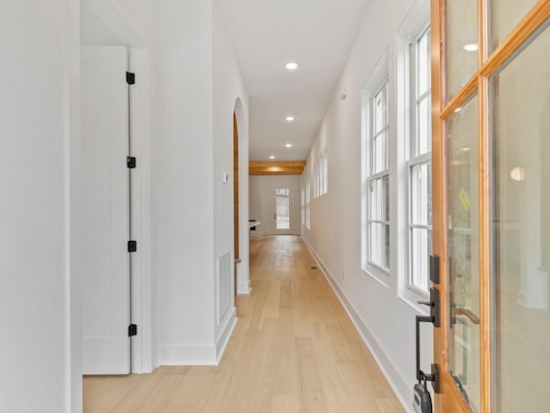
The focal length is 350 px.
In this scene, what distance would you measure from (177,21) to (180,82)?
44 centimetres

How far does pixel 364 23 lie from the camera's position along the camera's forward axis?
3016mm

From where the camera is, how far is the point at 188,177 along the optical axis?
261 centimetres

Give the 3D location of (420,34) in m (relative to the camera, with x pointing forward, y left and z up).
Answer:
(2.07, -0.87, 1.02)

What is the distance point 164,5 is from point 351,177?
2319 millimetres

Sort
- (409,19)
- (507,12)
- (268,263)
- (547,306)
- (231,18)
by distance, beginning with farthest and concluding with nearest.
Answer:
(268,263) → (231,18) → (409,19) → (507,12) → (547,306)

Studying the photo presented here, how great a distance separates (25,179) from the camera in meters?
1.17

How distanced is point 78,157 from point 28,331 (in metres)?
0.69

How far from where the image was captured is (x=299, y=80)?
4595 mm

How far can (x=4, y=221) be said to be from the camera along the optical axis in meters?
1.08

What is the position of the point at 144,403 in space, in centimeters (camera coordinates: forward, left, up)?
(206, 76, -115)

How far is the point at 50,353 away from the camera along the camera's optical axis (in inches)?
50.5

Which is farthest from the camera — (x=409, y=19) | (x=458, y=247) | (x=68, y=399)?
(x=409, y=19)

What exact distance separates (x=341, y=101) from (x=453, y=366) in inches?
154

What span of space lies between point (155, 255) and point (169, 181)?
550mm

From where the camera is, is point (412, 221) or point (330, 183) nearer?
point (412, 221)

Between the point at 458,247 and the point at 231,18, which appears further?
the point at 231,18

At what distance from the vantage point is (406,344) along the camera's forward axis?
6.58 feet

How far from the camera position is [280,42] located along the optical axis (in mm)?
3515

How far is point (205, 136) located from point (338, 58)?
212cm

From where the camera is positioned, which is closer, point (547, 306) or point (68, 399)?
point (547, 306)

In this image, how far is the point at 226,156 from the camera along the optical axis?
3.30 m

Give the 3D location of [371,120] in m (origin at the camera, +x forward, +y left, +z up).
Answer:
(3.23, -0.90, 0.80)
